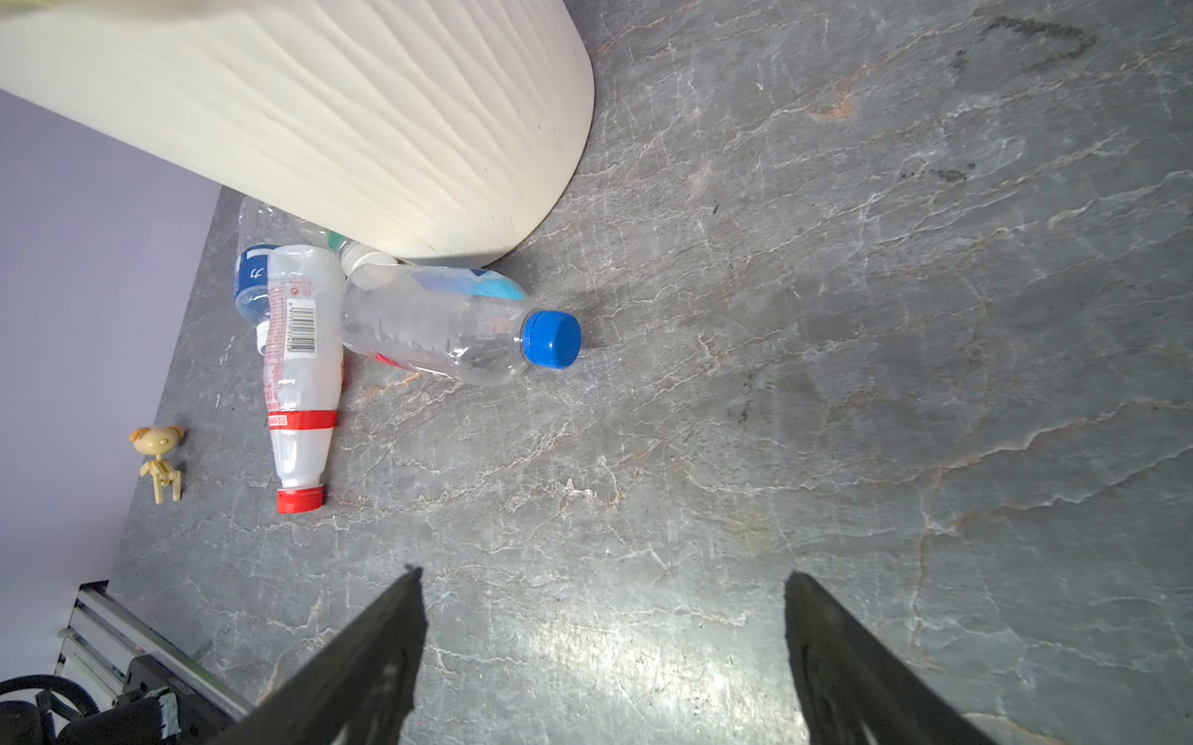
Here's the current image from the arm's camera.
Query: The blue cap located at (x=553, y=327) is where the red cap located at (x=296, y=500) has to end up. Which way does it move, left or right?
Result: right
Query: The tan toy is the target. Which way does the blue cap located at (x=553, y=327) have to move in the image to reach it, right or left?
Result: left
Query: Tell me: is the blue cap located at (x=553, y=327) closer to or farther from the camera than the barcode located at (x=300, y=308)?
Result: closer
